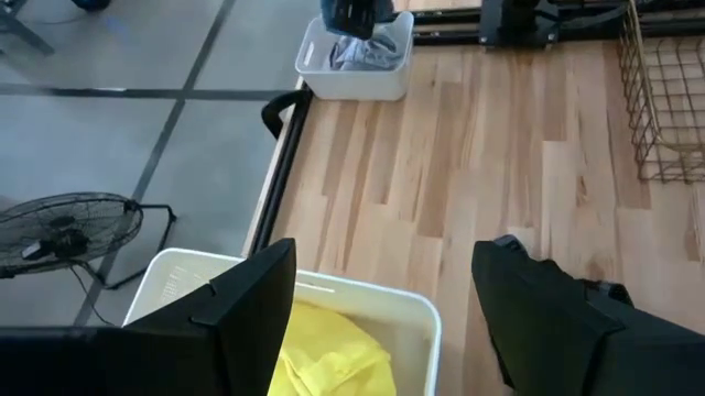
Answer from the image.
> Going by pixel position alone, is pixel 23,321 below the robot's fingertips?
Yes
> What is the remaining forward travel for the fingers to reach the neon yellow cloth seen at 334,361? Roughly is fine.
201 millimetres
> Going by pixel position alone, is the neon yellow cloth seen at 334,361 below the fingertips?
Yes
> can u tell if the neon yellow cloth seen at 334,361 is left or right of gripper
Left
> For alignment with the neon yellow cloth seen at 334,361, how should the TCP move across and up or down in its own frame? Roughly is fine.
Left: 33 millimetres, down: 235 millimetres
